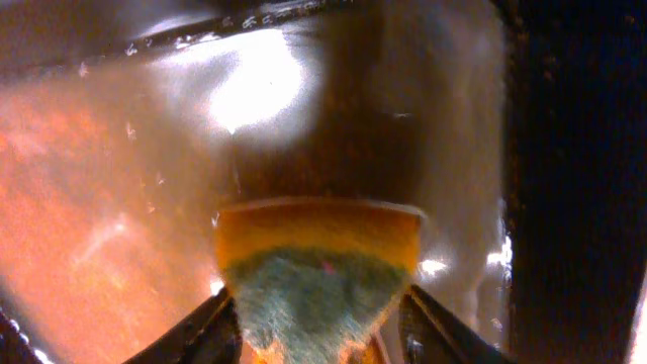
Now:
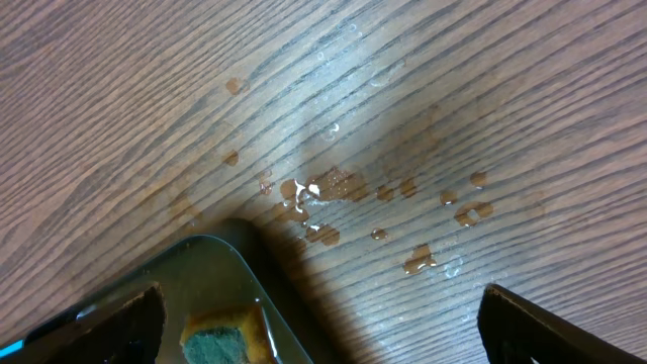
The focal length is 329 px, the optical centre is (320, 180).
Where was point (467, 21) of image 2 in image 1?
out of view
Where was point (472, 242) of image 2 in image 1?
out of view
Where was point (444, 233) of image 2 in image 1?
out of view
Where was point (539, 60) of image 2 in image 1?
out of view
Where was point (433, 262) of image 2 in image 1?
out of view
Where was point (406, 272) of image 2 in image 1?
out of view
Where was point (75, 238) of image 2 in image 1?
out of view
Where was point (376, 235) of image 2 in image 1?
out of view
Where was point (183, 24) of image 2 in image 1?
out of view
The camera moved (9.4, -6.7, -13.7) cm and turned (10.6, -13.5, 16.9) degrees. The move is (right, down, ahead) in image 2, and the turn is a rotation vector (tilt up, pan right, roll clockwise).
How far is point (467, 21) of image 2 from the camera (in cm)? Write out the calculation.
Same point in image 1: out of view, so can't triangulate
Depth: about 16.8 cm
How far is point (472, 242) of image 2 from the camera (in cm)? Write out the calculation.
Same point in image 1: out of view, so can't triangulate
Depth: about 19.5 cm
